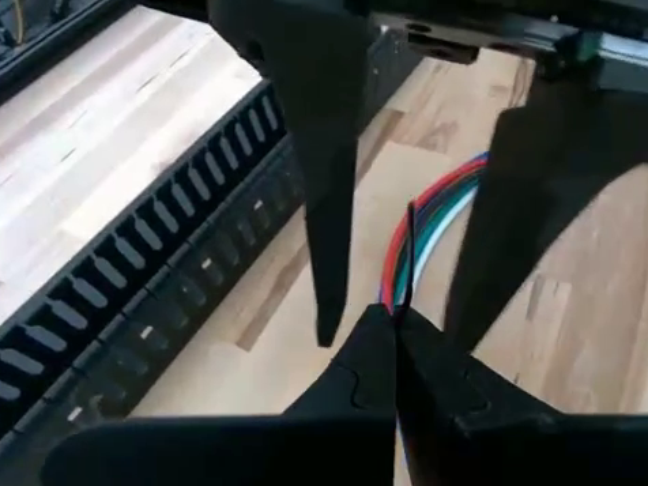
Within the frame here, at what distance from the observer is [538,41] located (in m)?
0.10

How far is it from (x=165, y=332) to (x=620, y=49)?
213mm

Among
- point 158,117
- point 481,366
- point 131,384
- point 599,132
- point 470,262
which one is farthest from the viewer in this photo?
point 158,117

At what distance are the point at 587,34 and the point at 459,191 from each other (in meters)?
0.17

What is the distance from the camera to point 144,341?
21.4cm

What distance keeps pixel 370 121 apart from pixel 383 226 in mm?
98

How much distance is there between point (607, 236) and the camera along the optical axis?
229 mm

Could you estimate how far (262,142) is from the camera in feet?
0.97

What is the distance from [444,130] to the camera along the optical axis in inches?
11.96

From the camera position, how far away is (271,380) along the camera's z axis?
217 millimetres

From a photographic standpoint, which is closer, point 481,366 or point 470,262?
point 481,366

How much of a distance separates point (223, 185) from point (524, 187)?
0.21 meters

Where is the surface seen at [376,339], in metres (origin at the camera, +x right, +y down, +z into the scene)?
(0.010, 0.018, 0.081)

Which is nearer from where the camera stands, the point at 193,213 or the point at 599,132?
the point at 599,132

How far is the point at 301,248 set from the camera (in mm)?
264

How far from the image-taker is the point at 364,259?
25.1 centimetres

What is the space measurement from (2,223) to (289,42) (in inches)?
12.66

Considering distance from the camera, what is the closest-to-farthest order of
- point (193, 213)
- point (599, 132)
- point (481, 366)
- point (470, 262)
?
point (481, 366) < point (599, 132) < point (470, 262) < point (193, 213)

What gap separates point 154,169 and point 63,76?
7.79 inches

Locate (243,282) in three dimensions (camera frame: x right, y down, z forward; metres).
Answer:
(-0.046, 0.023, 0.257)

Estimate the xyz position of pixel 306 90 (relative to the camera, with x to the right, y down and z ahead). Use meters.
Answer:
(-0.004, -0.033, 0.096)

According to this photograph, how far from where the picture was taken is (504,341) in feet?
0.68

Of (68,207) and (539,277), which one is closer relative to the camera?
(539,277)
